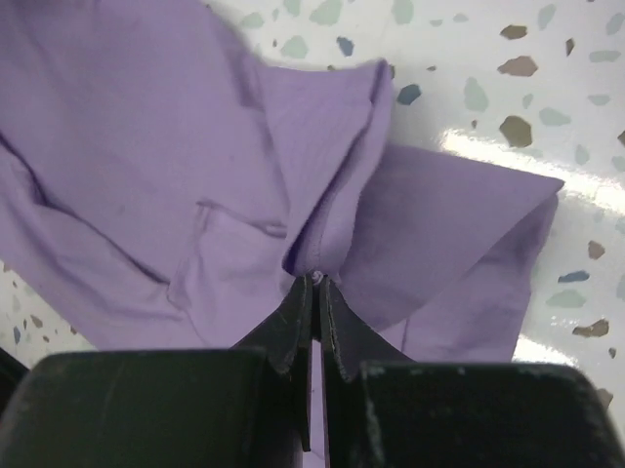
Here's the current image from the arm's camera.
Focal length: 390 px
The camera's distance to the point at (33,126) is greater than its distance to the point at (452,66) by 0.146 m.
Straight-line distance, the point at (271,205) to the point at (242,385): 0.266 m.
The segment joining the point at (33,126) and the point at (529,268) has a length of 0.467 m.
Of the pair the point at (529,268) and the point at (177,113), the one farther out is the point at (177,113).
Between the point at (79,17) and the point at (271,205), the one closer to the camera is the point at (271,205).
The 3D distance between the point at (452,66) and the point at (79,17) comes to 0.335 m.
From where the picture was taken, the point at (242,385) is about 0.034 m away.
